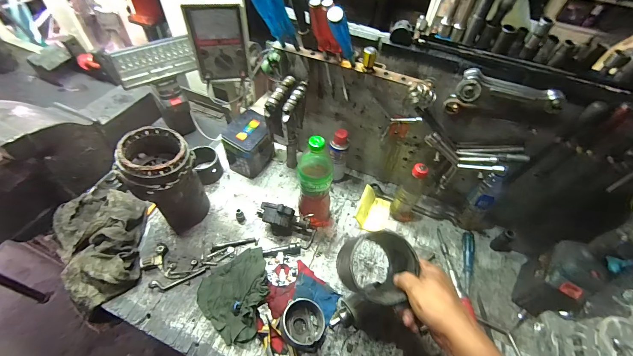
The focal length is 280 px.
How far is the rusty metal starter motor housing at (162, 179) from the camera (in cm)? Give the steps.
Opposite edges: (122, 136), (208, 211)
Real span across the line of sight: about 26.0 cm
Span in the image = sqrt((208 - 122)^2 + (211 - 136)^2) = 114 px
Distance = focal length * real span / span in the image = 280 * 26.0 / 114 = 63.9 cm
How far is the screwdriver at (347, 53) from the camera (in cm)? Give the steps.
Opposite edges: (327, 7), (348, 99)
Real span across the line of sight: about 18.0 cm
Span in the image = sqrt((348 - 327)^2 + (99 - 7)^2) = 94 px
Distance = focal length * real span / span in the image = 280 * 18.0 / 94 = 53.6 cm
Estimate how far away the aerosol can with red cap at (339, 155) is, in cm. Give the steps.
Opposite edges: (338, 128), (338, 182)
Real span across the line of sight: about 14.3 cm
Span in the image = 182 - 128 = 54 px
Distance = focal length * real span / span in the image = 280 * 14.3 / 54 = 74.1 cm
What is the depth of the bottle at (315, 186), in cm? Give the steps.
Opposite edges: (313, 135), (317, 227)
Real span across the line of sight: about 20.9 cm
Span in the image = sqrt((317 - 313)^2 + (227 - 135)^2) = 92 px
Distance = focal length * real span / span in the image = 280 * 20.9 / 92 = 63.6 cm
